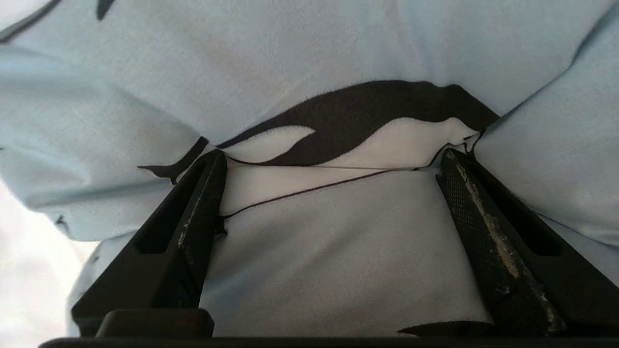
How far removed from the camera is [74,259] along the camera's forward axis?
5.50 inches

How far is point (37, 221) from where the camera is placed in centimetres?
14.0

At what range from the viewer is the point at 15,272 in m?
0.15
